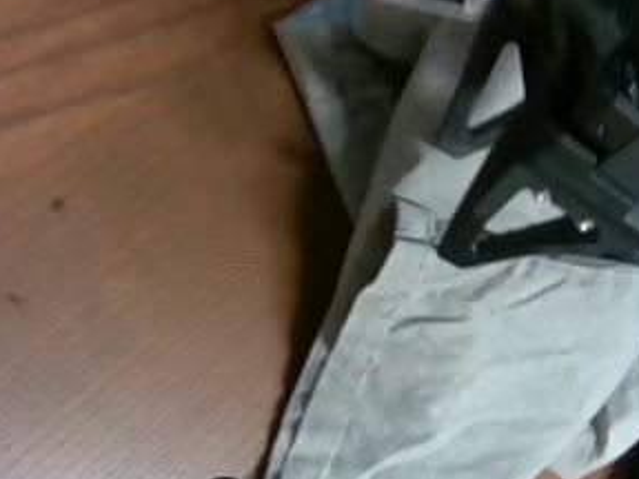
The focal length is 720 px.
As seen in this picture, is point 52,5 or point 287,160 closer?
point 52,5

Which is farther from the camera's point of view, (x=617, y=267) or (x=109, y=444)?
(x=617, y=267)

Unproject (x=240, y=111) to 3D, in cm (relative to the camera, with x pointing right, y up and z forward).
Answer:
(-3.4, 5.8, 34.4)

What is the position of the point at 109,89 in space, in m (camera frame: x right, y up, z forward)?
(-0.082, 0.060, 0.311)

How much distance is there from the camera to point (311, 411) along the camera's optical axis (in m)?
0.334

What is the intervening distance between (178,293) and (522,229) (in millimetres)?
148

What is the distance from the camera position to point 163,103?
0.323 meters

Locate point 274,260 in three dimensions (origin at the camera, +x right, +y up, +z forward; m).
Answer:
(-0.019, -0.010, 0.347)

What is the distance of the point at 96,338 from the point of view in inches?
11.80

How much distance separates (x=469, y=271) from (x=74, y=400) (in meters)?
0.168

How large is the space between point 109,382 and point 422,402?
0.134 m

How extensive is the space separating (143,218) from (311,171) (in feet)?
0.284

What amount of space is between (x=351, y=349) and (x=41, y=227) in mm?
133

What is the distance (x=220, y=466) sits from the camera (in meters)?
0.323

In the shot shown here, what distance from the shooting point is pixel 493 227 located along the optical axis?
27.3 cm

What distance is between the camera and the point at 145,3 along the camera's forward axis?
1.060 ft

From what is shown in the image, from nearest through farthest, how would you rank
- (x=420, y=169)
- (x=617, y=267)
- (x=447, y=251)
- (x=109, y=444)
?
(x=447, y=251) < (x=109, y=444) < (x=420, y=169) < (x=617, y=267)

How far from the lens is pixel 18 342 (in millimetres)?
285

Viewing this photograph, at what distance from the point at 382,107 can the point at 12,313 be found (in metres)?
0.197

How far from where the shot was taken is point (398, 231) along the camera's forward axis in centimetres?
31.0

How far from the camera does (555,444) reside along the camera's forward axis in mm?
361

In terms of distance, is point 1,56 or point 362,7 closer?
point 1,56

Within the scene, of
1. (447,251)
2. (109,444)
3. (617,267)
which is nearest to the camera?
(447,251)
